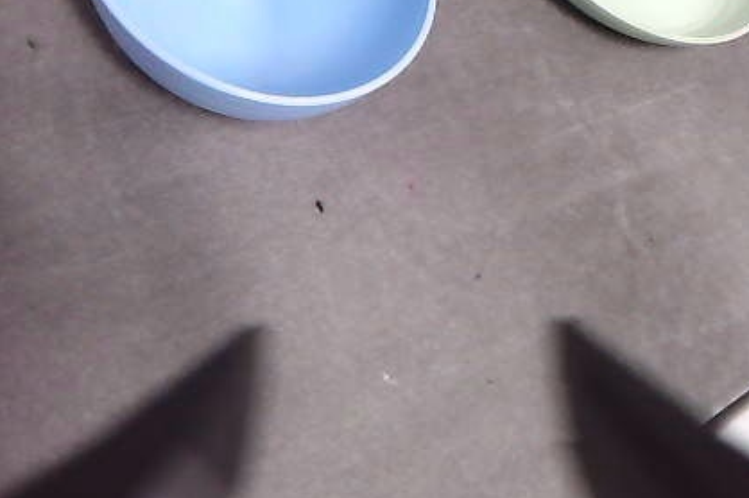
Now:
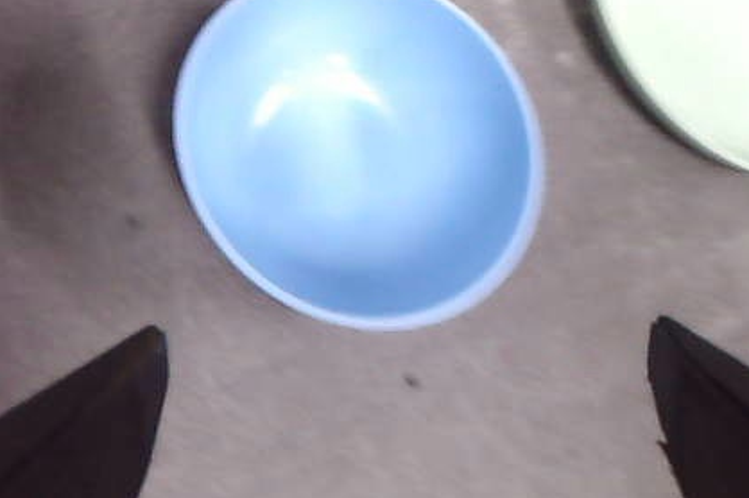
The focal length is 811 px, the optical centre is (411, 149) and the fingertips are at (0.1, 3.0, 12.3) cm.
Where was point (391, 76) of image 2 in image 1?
out of view
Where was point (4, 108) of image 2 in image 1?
out of view
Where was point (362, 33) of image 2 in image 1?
out of view
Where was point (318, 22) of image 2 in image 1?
out of view
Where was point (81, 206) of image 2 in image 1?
out of view
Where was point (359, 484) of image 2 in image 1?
[267, 292]
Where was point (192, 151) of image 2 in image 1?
out of view
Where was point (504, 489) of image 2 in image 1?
[414, 305]
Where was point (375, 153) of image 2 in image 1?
out of view
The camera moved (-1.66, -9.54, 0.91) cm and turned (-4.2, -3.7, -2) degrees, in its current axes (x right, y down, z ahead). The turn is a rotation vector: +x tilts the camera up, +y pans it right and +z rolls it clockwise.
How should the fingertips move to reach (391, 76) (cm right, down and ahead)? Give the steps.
Match in image 1: out of view, so can't triangulate
Depth ≈ 34.1 cm
Right of the camera = (x - centre x) × depth / focal length = (391 - 411) × 34.1 / 811 = -0.8 cm
Down from the camera = (y - centre y) × depth / focal length = (76 - 149) × 34.1 / 811 = -3.1 cm
From the fingertips = (right, down, depth) - fingertips = (-0.8, -3.1, 34.1) - (0.1, 3.0, 12.3) = (-0.9, -6.1, 21.8) cm
Between the fingers? no
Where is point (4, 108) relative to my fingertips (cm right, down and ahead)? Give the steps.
Match in image 1: out of view, so can't triangulate
Depth ≈ 30.2 cm
Right of the camera ≈ -15.0 cm
Down from the camera ≈ -1.5 cm
From the fingertips = (right, down, depth) - fingertips = (-15.0, -1.5, 30.2) - (0.1, 3.0, 12.3) = (-15.1, -4.5, 17.9) cm
Between the fingers? no
